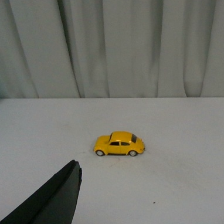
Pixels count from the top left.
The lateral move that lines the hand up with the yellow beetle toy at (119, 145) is 5.9 centimetres to the left.
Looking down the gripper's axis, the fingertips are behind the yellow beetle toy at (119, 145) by 28.5 centimetres.
